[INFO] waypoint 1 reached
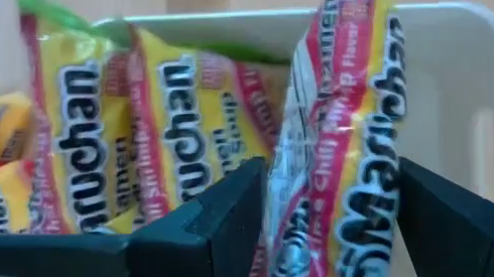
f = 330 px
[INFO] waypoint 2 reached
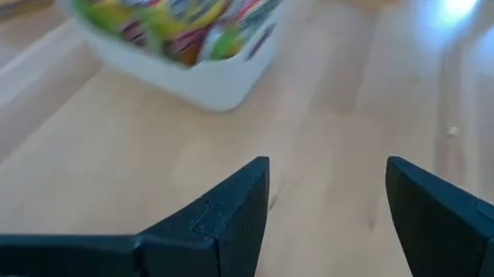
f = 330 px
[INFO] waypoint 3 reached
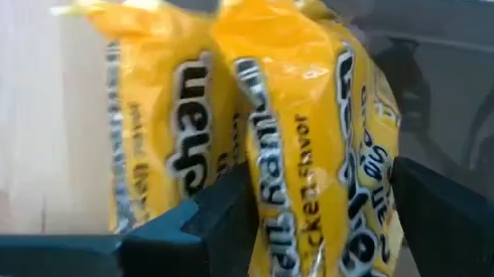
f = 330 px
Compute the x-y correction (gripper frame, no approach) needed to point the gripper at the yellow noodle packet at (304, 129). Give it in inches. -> Left 0.3 inches, then up 1.0 inches.
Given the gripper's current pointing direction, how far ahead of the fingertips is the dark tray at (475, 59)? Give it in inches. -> 3.0 inches.
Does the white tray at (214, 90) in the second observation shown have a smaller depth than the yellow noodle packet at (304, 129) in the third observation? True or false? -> False.
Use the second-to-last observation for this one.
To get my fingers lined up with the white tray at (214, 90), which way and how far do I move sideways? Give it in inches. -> Left 3.5 inches.
